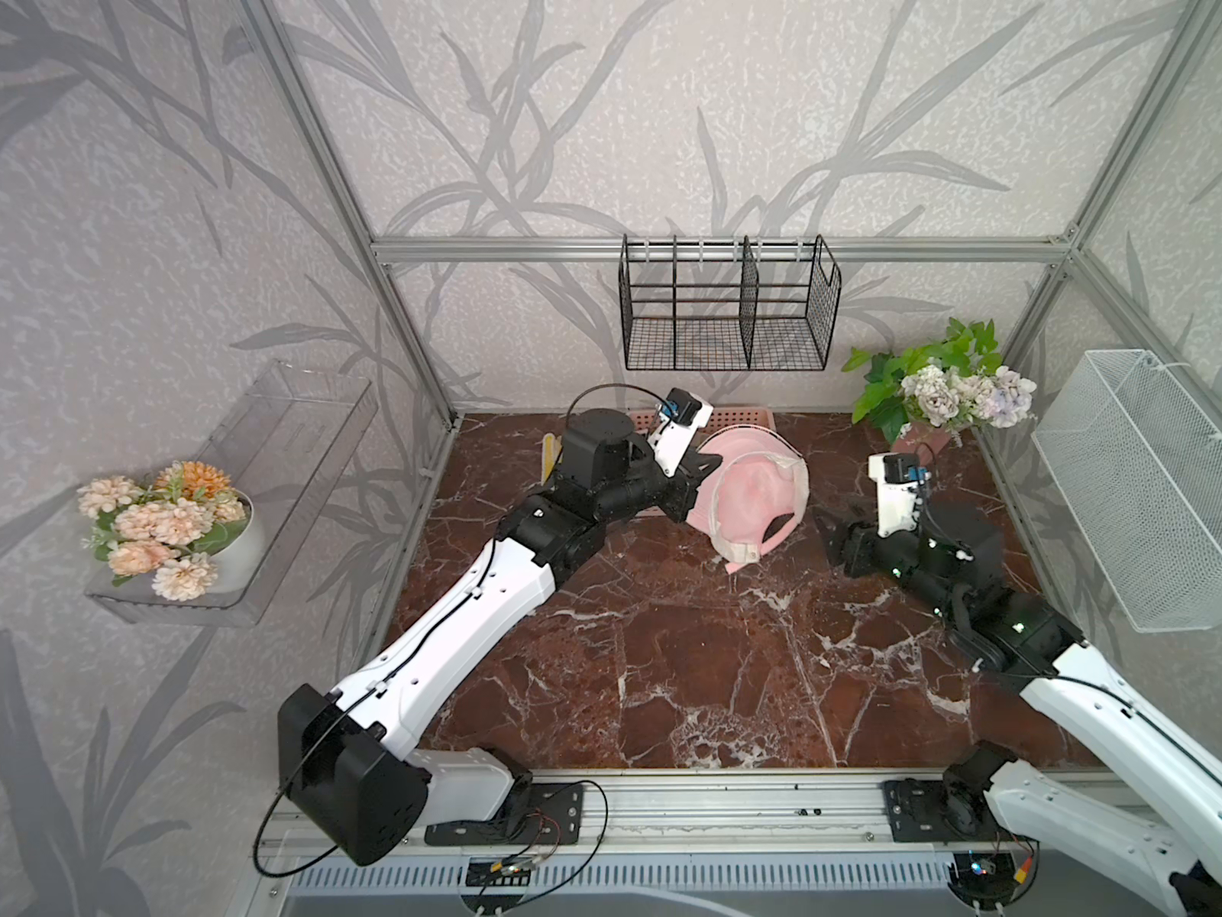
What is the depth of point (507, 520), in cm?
53.0
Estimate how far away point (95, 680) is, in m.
0.544
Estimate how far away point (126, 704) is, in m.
0.576
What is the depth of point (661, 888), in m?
0.705
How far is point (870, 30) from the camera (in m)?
0.750
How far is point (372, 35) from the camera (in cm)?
74.4
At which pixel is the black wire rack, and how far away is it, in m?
(688, 305), 1.075 m
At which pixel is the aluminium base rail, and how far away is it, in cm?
(690, 809), 76.6 cm
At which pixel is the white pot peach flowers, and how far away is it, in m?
(184, 532), 0.515 m
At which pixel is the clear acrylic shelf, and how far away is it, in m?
(288, 442), 0.753 m
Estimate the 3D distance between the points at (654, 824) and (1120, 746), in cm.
55.3
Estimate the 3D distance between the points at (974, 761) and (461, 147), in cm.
109.5
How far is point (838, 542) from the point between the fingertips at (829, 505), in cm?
8.9
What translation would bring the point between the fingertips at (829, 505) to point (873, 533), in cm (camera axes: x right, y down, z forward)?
2.3, 2.2, -10.1
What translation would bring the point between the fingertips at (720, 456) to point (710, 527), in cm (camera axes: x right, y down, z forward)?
-1.0, 9.9, 7.4
